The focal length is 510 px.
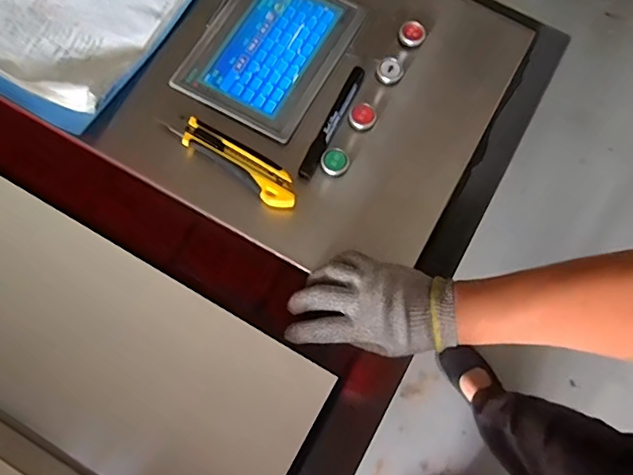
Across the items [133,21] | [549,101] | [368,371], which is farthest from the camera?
[549,101]

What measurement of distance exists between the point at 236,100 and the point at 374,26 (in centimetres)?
18.1

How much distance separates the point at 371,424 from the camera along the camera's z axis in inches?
18.81

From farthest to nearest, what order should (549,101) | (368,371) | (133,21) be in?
(549,101) > (133,21) > (368,371)

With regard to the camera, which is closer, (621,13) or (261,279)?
(261,279)

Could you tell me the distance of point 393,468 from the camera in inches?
44.94

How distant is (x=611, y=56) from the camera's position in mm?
1467

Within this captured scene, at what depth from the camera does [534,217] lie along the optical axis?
1.377m

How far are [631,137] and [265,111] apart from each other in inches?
49.56

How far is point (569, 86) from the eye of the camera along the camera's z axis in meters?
1.430

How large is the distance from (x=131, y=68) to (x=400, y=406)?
0.934 m

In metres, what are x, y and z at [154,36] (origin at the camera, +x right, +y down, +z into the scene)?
(-0.178, -0.220, 0.548)

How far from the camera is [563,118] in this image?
1402 mm

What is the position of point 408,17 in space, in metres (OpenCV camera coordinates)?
(0.103, -0.250, 0.580)

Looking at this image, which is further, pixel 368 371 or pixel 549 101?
pixel 549 101

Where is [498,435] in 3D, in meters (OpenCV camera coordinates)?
(0.357, 0.391, 1.014)

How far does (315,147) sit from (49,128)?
0.279 metres

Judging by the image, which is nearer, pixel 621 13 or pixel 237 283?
pixel 237 283

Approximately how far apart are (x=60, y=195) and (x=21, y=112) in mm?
105

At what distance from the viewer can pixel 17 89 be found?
519mm

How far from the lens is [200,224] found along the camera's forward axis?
50.2cm

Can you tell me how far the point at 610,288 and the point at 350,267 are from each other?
19.8cm

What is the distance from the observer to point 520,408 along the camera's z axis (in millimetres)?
992
